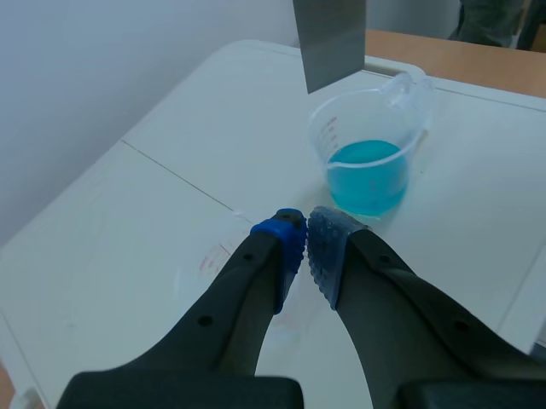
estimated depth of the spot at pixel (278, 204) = 38 cm
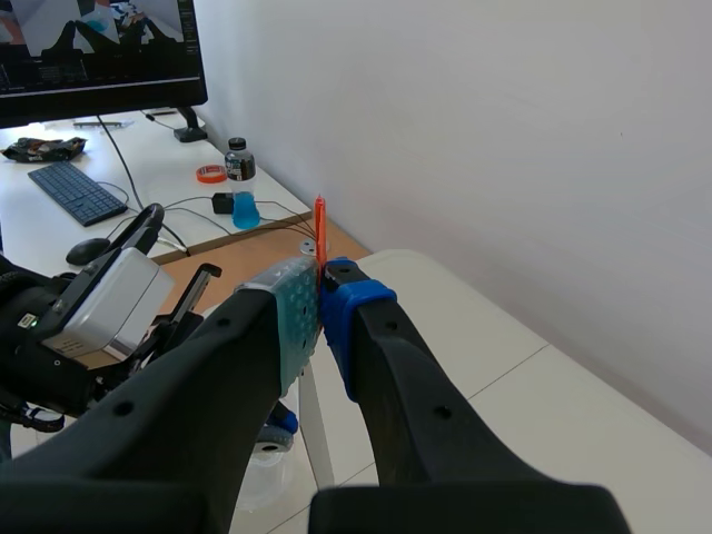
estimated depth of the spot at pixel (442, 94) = 75 cm
